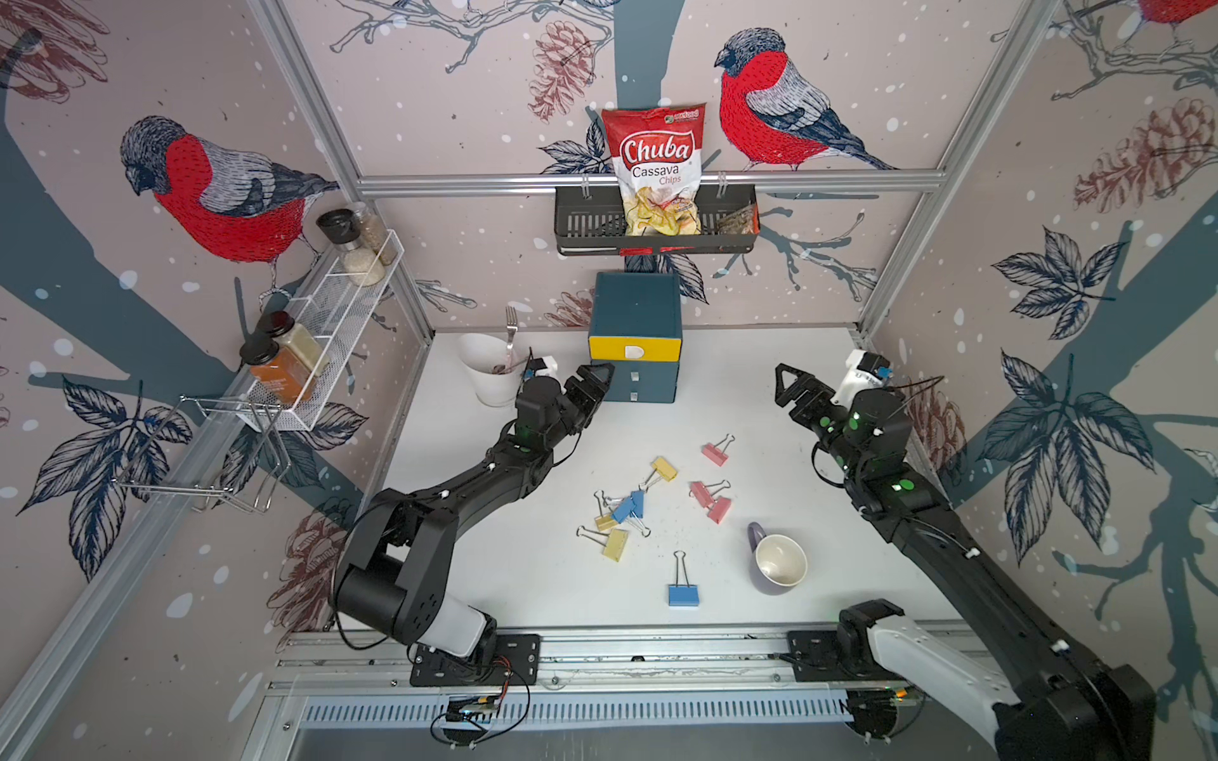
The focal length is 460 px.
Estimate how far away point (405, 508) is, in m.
0.484
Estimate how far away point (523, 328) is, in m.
1.272
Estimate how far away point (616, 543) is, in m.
0.859
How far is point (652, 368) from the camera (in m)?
0.979
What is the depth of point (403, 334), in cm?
118.4
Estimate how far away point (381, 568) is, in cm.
46.3
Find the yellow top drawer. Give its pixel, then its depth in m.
(599, 348), 0.932 m
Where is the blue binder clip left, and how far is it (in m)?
(627, 505), 0.905 m
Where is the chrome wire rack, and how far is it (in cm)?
(267, 503), 64.5 cm
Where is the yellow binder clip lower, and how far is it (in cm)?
(615, 543), 85.9 cm
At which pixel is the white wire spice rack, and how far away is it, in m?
(338, 306), 0.839 m
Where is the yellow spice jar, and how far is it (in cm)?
(297, 338), 67.6 cm
